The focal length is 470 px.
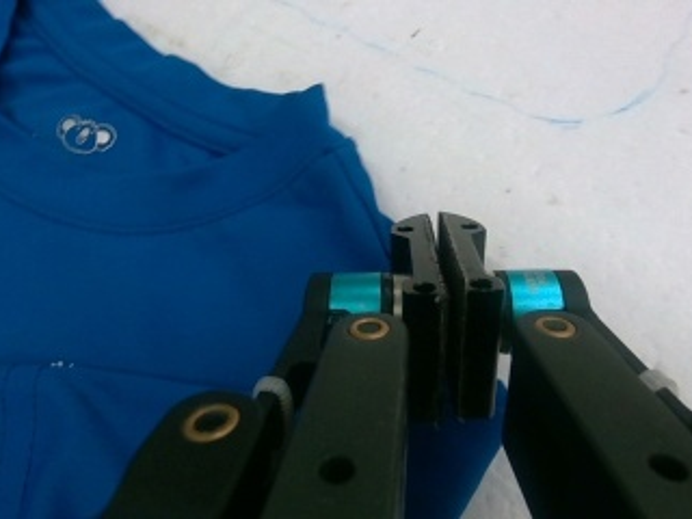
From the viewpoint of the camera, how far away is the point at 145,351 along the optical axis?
111 mm

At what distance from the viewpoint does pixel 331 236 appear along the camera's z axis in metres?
0.11

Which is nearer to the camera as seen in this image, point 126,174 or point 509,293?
point 509,293

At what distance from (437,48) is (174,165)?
91 mm

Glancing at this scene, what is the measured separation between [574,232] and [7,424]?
13.9 centimetres

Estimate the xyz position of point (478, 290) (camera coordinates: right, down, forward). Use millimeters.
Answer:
(23, 5, 78)

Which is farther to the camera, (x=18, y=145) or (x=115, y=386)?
(x=18, y=145)

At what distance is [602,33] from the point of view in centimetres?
15.0

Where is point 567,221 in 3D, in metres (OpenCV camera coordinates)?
(0.059, -0.010, 0.120)

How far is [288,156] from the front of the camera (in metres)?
0.12

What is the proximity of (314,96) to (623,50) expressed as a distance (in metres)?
0.10

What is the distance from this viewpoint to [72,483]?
98mm

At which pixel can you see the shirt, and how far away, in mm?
[145,269], 120 mm

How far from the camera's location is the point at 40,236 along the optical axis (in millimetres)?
129

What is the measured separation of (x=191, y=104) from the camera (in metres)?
0.14

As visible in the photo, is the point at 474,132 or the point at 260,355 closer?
the point at 260,355

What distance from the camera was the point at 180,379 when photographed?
10.8 centimetres

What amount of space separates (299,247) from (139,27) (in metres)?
0.11
